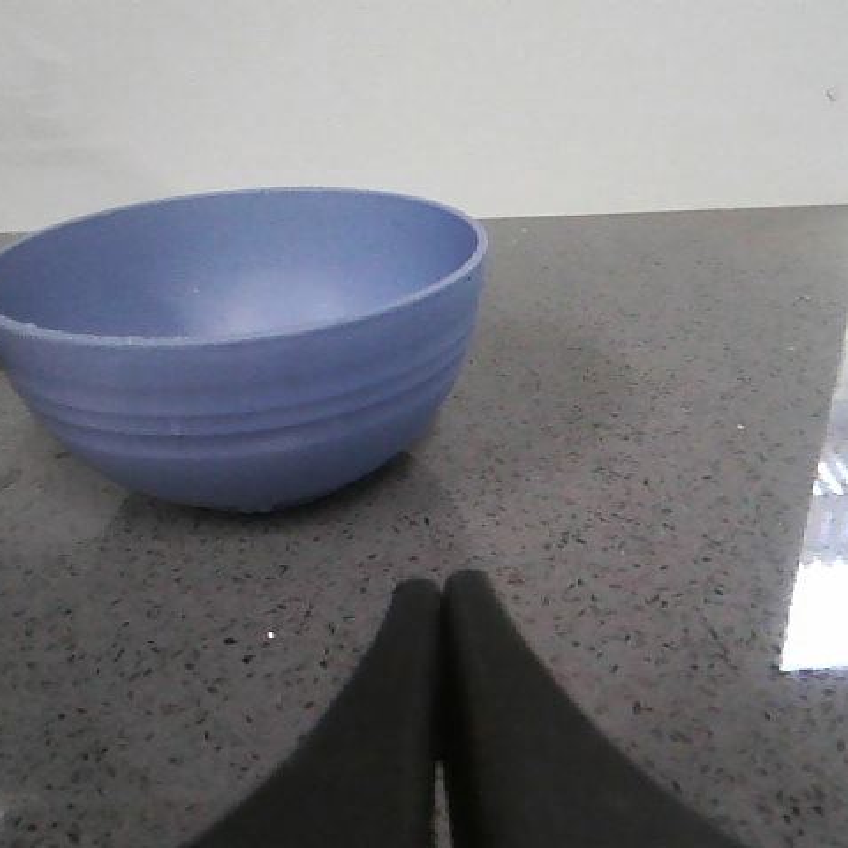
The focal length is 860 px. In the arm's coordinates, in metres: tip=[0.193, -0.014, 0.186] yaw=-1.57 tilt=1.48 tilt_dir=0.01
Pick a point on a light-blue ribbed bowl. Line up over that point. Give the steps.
Light-blue ribbed bowl: at (237, 338)
Where the gripper would land: below the picture
Gap right in the picture ≈ -0.047 m
Gap up in the picture ≈ 0.093 m
Picture right, in the arm's axes = (cos(yaw), sin(yaw)) = (cos(-1.57), sin(-1.57)) = (0.001, -1.000)
Picture up, in the arm's axes = (-sin(yaw), cos(yaw)) = (1.000, 0.001)
Move = gap right × picture right + gap up × picture up = -0.047 × (0.001, -1.000) + 0.093 × (1.000, 0.001) = (0.093, 0.047) m
Target = tip + move = (0.193, -0.014) + (0.093, 0.047) = (0.286, 0.033) m
Length of the move = √(0.093² + 0.047²) = 0.104 m
Lined up before moving (within 0.02 m)? 0.104 ≥ 0.02, so no
